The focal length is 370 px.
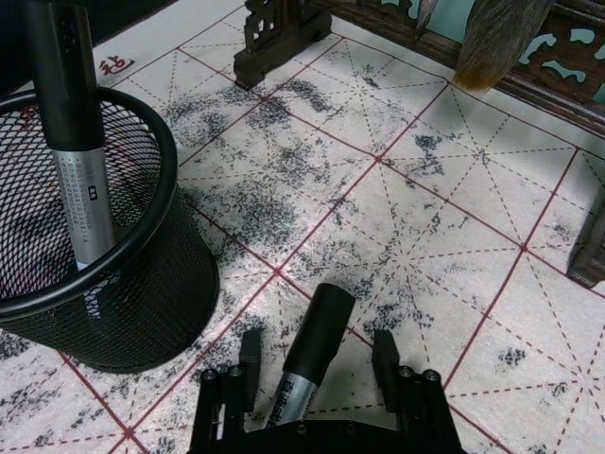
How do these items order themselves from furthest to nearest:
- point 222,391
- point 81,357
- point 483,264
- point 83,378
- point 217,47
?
1. point 217,47
2. point 483,264
3. point 83,378
4. point 81,357
5. point 222,391

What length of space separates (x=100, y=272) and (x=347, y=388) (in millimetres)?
122

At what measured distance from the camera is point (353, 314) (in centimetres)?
19.1

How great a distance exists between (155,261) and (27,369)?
10.9cm

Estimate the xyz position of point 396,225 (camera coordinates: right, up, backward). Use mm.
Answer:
(54, 1, -217)

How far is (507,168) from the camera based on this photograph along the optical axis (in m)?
0.239

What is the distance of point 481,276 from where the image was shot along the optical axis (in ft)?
0.658

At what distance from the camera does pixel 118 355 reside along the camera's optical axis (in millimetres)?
152

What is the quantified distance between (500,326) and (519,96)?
0.403ft

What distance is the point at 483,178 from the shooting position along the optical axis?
0.235 m

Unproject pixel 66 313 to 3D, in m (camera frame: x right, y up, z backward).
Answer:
(-0.072, -0.026, -0.112)

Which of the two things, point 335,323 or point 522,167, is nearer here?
point 335,323

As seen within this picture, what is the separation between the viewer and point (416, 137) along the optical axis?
0.252m

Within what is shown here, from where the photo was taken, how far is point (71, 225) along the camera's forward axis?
14.1 cm

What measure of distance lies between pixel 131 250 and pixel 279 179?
0.137m

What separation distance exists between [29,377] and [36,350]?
0.013m

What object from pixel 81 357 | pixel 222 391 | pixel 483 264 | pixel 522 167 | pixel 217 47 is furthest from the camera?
pixel 217 47

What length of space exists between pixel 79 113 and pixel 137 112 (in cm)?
1.8

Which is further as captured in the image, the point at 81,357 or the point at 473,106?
the point at 473,106

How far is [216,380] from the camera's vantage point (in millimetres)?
133

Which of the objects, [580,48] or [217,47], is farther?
[217,47]

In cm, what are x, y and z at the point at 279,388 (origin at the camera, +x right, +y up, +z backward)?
(-1.1, -7.1, -16.2)

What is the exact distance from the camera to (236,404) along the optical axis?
4.80 inches
